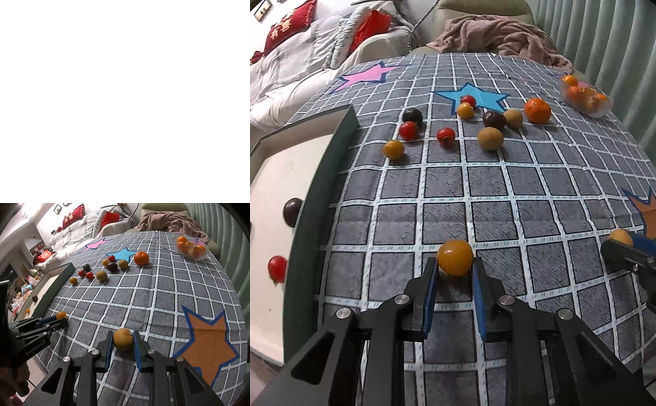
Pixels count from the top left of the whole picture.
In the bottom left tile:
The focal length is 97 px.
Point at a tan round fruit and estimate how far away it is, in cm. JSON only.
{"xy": [123, 338], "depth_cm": 10.7}
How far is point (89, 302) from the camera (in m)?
0.192
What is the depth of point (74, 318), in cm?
17.8
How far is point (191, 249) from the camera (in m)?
0.180
